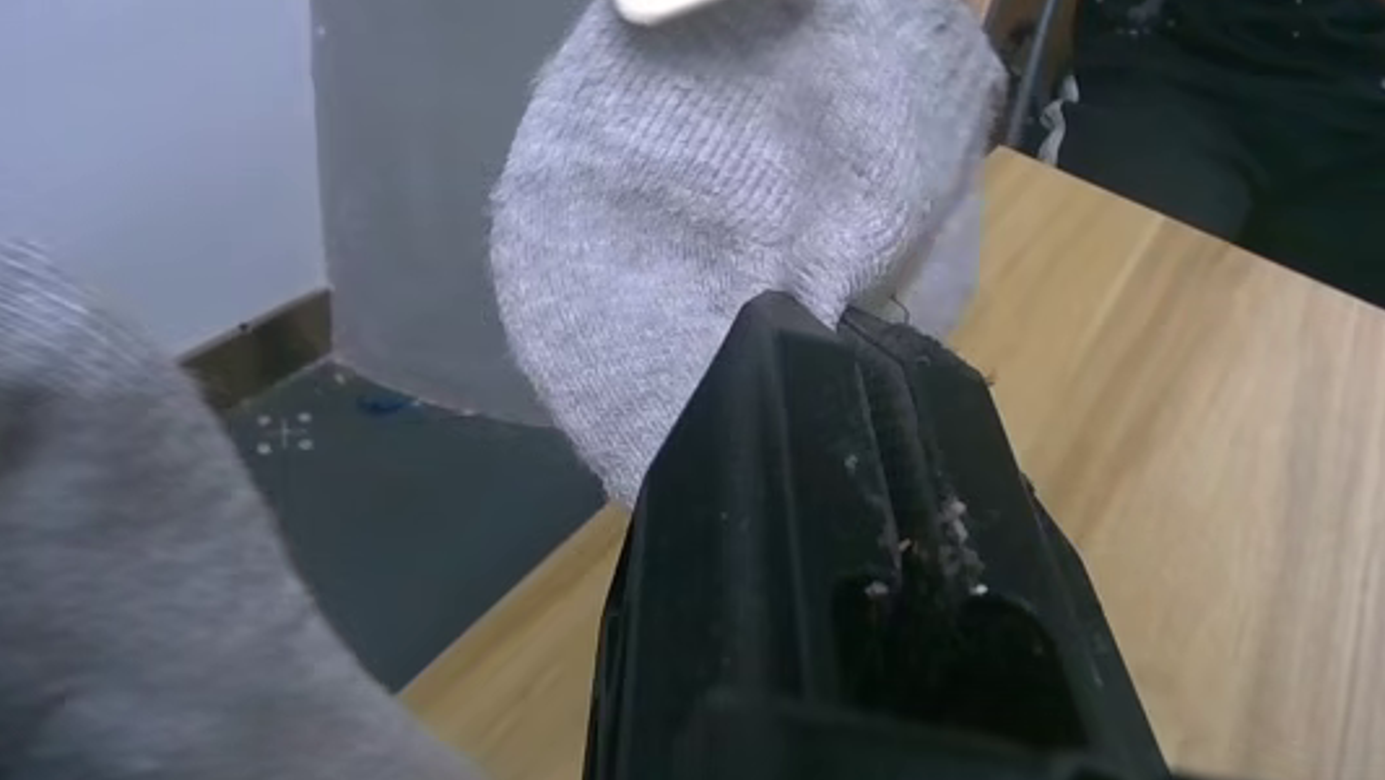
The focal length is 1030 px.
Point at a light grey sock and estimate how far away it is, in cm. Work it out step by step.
Position in the image: (786, 139)
Endpoints: (570, 35), (846, 302)
Span in the image = sqrt((846 - 570)**2 + (302 - 35)**2) = 384 px
Actual span ~ 3.8 cm
Depth = focal length * actual span / span in the image = 1030 * 3.8 / 384 = 10.2 cm
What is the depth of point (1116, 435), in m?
0.381
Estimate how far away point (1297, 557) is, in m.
0.332
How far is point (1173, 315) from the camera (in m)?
0.448
